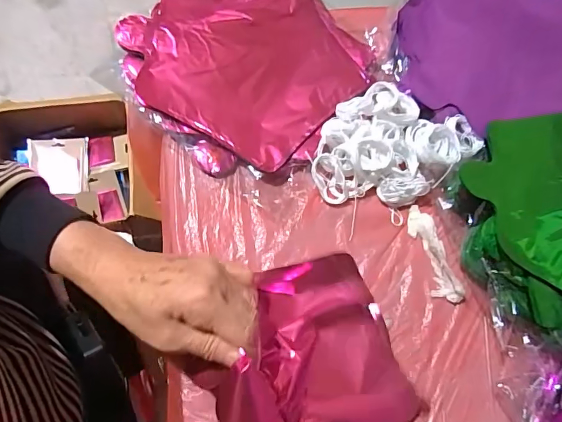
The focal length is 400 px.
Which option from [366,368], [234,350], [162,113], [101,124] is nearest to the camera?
[234,350]

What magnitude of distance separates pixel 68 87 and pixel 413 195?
114.1 cm

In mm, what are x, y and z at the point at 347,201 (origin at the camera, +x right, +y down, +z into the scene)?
(69, -9, 432)

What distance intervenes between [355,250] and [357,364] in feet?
0.37

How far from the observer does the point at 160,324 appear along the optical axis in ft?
0.91

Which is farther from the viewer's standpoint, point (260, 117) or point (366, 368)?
point (260, 117)

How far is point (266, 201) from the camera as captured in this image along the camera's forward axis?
420 millimetres

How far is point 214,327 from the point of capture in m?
0.28

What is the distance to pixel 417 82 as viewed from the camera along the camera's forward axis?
45.4 centimetres

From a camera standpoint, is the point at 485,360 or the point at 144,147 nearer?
the point at 485,360

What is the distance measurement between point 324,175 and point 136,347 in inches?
12.91

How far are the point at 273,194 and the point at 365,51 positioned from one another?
0.21m

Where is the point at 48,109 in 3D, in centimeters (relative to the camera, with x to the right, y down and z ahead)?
(-49.6, -21.4, 84.1)

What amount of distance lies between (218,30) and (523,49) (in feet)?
1.15

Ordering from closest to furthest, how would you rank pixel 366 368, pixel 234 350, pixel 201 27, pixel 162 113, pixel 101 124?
pixel 234 350
pixel 366 368
pixel 162 113
pixel 201 27
pixel 101 124

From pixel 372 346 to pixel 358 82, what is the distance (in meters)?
0.28

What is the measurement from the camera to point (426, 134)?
1.421 feet

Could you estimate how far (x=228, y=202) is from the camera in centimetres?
41.6

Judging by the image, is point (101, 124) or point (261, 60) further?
point (101, 124)

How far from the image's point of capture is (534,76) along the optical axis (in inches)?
19.15

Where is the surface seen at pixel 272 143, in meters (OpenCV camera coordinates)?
(-0.011, -0.069, 0.429)

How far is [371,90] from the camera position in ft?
1.46

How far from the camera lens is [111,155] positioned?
0.92m
